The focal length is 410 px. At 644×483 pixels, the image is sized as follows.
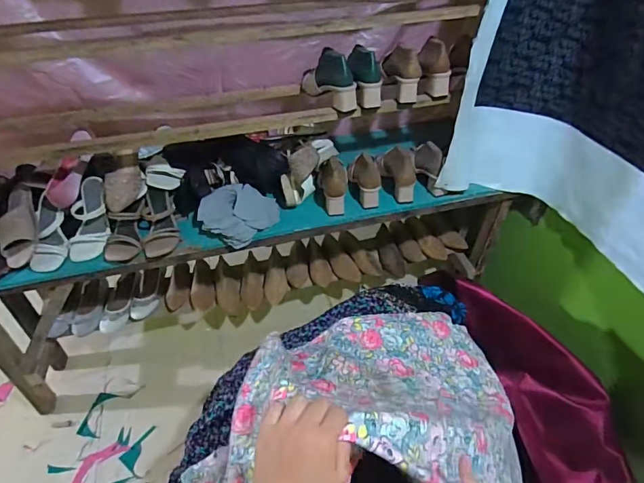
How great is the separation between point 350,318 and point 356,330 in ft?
0.10

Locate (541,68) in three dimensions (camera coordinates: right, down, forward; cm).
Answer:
(57.0, -44.9, 106.2)

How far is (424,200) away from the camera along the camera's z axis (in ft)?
3.82

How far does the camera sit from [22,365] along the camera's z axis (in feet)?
3.96

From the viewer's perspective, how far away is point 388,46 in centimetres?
125.7

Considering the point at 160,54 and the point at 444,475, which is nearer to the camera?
the point at 444,475

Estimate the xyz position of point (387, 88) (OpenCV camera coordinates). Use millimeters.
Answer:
(182, -422, 1128)

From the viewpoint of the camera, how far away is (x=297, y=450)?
34.7cm

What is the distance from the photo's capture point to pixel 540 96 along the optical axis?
3.615 ft

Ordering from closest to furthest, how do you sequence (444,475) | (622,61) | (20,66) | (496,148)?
(444,475)
(622,61)
(20,66)
(496,148)

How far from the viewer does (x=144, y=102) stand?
111.8 centimetres

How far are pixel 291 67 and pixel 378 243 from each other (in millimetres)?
708

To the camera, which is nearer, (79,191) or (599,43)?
(599,43)

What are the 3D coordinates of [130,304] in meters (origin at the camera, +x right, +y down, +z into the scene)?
(-0.631, 0.210, 1.348)

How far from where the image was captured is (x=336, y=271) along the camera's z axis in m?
1.50

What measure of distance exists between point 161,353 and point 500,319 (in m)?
1.14

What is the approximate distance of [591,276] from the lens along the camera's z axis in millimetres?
1139

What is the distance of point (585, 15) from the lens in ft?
3.14

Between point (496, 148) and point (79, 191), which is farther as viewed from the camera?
point (496, 148)

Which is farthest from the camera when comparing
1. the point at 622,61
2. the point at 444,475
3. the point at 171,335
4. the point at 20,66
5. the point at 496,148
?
the point at 171,335

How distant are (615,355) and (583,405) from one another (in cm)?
17.9

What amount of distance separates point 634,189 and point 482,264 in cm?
60.9

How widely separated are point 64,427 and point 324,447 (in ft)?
4.46
